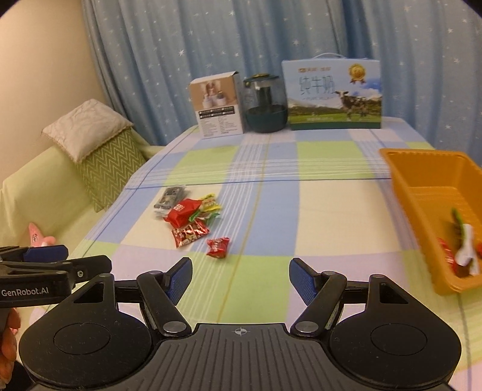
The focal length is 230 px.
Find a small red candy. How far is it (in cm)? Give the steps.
Position in the image: (218, 250)
Opposite edges: (217, 258), (218, 238)
Apparent span = √((218 - 217)² + (258 - 238)²) = 20 px
Actual span ≈ 2.7 cm
Distance = focal length · actual span / apparent span = 230 · 2.7 / 20 = 31.1 cm
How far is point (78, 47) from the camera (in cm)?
100.4
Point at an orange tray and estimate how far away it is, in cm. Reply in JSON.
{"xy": [432, 182], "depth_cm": 30.6}
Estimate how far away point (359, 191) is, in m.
0.352
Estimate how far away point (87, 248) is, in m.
0.373
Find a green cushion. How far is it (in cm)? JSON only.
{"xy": [107, 168], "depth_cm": 110.0}
